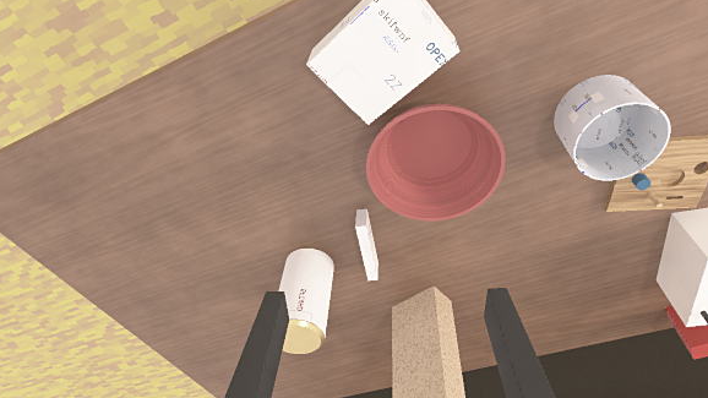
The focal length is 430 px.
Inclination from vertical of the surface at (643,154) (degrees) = 0
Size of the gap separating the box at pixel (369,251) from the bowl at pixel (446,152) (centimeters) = 5.5
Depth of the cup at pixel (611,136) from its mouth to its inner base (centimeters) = 5.7
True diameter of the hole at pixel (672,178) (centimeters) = 2.5
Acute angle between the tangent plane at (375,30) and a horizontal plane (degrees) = 0
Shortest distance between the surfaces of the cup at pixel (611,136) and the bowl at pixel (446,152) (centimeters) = 6.1
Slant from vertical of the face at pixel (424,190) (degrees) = 30
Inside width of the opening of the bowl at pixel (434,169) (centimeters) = 13.0
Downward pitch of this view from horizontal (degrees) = 51
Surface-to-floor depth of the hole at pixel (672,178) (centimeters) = 0.6
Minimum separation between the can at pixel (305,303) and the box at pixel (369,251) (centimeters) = 4.7
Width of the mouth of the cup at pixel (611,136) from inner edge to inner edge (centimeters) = 8.1
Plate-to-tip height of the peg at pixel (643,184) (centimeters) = 1.2
